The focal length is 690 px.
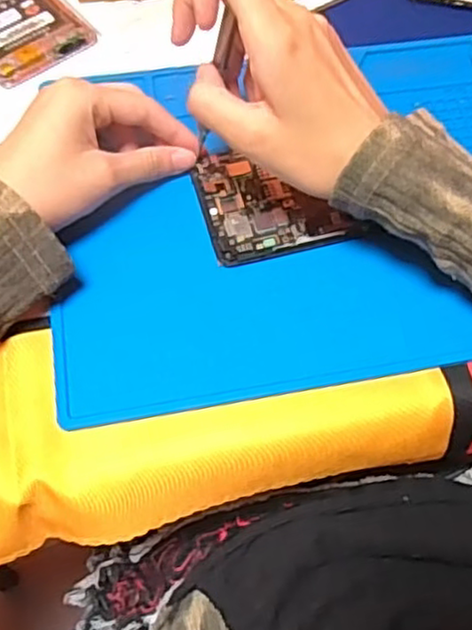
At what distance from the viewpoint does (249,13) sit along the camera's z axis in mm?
296

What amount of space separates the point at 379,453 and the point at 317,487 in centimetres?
8.1

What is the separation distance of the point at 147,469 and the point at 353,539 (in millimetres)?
119

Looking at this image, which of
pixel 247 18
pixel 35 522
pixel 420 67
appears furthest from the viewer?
pixel 420 67

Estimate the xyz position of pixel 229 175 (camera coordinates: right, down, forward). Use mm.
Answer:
(-3, -78, 390)

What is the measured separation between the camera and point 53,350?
346mm

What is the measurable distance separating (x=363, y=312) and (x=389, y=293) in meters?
0.018

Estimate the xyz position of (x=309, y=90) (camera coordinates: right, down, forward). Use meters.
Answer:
(0.033, -0.099, 0.307)

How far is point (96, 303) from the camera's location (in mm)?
362

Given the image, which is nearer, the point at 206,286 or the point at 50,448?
the point at 50,448

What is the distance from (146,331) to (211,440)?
6.9 centimetres

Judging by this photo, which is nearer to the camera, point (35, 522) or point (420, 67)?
point (35, 522)

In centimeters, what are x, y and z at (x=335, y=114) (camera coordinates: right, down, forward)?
(4.6, -9.0, 31.3)

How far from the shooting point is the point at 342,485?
1.317 feet

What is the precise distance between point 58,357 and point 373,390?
0.515 ft

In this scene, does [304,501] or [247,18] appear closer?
[247,18]

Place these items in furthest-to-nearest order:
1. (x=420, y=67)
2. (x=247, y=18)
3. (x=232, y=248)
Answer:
(x=420, y=67) > (x=232, y=248) > (x=247, y=18)

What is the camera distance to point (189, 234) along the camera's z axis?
1.264 ft

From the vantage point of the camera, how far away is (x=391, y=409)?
0.334m

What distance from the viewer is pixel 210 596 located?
1.190 feet

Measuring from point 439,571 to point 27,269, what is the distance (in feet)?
0.835

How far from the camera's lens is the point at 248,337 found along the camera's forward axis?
36.9 cm

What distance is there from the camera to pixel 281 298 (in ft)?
1.226
